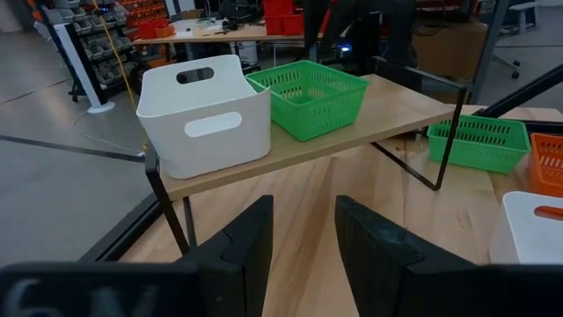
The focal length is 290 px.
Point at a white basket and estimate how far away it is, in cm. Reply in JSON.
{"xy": [204, 117], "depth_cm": 27.3}
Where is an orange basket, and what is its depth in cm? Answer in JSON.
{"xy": [546, 157], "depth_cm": 49.6}
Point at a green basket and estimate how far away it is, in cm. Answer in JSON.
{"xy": [318, 113], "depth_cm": 34.0}
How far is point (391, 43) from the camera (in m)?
0.534
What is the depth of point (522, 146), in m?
0.483
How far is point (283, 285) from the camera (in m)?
0.359
